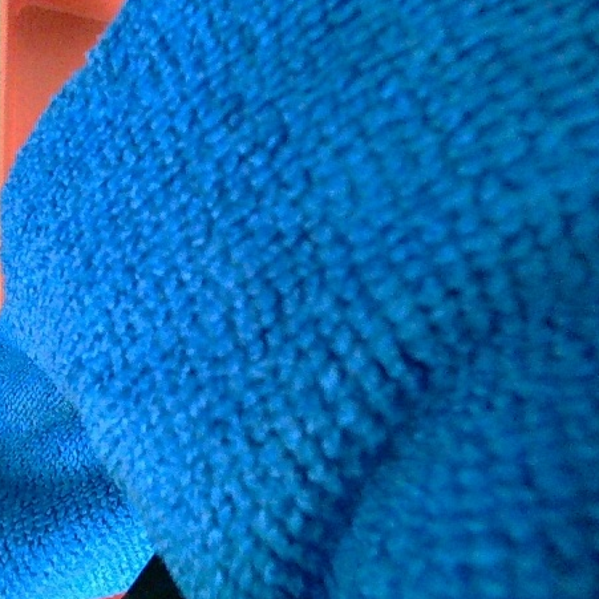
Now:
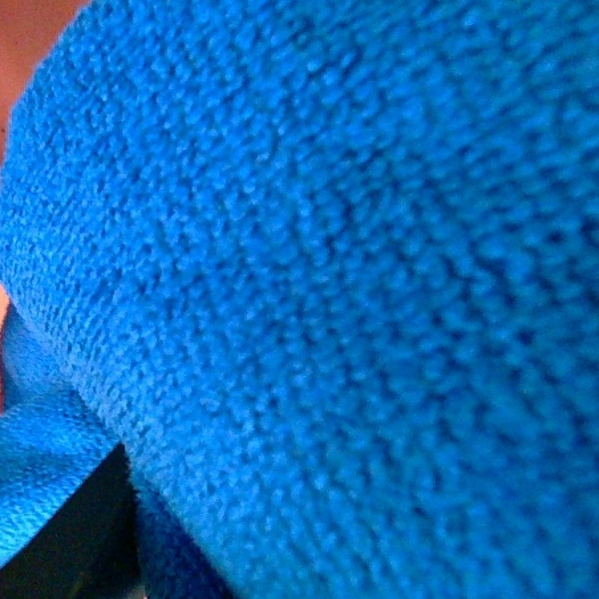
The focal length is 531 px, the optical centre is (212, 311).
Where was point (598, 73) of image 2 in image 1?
moved
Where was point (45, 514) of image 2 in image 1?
moved
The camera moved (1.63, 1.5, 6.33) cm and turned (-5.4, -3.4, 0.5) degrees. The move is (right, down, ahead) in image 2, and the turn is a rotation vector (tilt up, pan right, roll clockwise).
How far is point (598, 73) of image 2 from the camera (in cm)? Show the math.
In image 1: it moved, so can't triangulate
Estimated depth ≈ 5.0 cm
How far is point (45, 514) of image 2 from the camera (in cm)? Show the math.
In image 1: it moved, so can't triangulate
Estimated depth ≈ 6.8 cm
